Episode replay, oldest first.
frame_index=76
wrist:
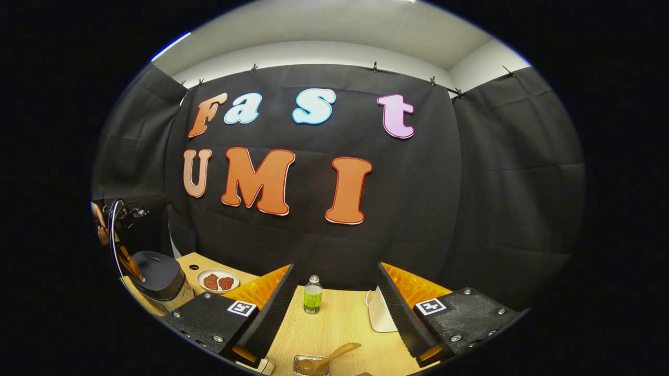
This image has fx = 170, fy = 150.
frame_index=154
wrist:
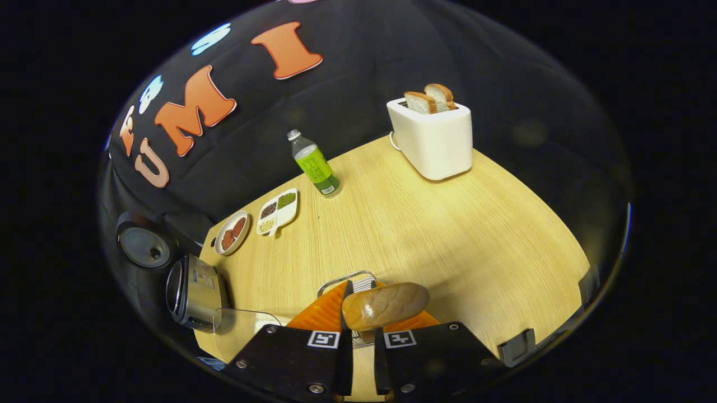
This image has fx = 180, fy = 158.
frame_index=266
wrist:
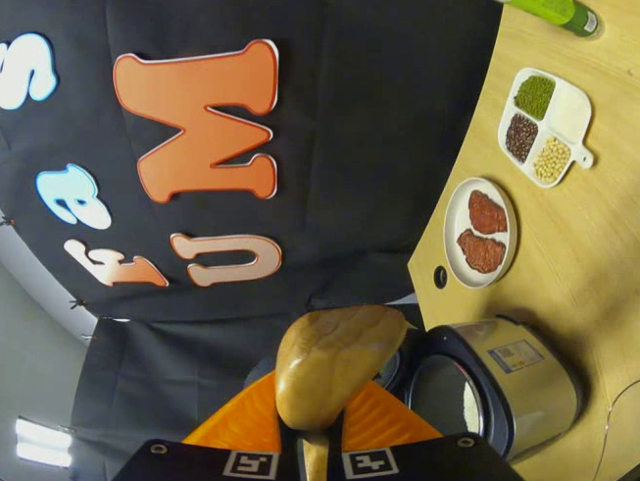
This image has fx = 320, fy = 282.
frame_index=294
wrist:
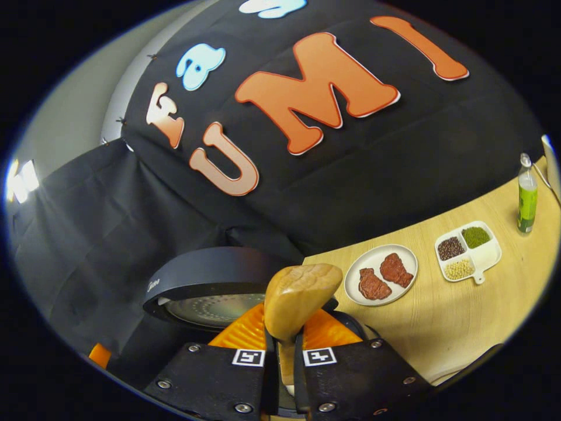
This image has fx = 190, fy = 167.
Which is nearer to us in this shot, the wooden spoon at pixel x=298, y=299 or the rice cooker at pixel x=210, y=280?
The wooden spoon.
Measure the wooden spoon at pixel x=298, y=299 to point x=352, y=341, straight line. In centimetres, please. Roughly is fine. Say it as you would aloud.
Five centimetres.
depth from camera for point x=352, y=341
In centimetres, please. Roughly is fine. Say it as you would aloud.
Seven centimetres.
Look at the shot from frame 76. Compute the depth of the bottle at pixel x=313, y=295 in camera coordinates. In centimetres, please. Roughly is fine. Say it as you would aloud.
Forty-two centimetres.
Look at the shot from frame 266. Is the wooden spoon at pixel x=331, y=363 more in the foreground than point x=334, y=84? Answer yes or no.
Yes.
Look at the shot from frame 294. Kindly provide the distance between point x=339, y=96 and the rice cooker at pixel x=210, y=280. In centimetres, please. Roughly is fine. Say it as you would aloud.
Forty-nine centimetres.
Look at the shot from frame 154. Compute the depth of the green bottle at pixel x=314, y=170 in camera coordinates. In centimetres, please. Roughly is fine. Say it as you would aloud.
Thirty-nine centimetres.
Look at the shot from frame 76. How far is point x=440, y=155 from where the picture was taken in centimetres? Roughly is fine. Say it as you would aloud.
Sixty-nine centimetres.
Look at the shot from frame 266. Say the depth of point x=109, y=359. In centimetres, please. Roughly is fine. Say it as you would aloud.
One hundred one centimetres.
